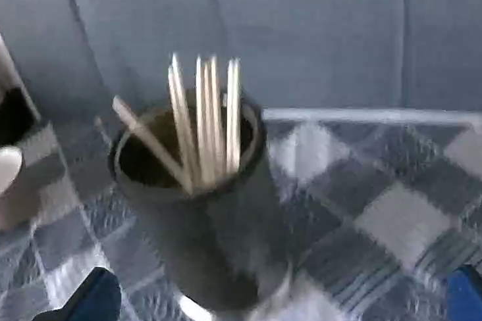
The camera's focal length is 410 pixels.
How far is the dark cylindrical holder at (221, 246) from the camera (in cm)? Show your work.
True size ≈ 9.3 cm
Opposite edges: (145, 232), (277, 199)
Size in pixels = √((277 - 145)² + (232 - 199)²) = 136 px
Distance = focal length · true size / size in pixels = 410 · 9.3 / 136 = 28.0 cm
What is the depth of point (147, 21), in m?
0.46
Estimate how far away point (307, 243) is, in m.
0.38
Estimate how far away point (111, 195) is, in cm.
46.1
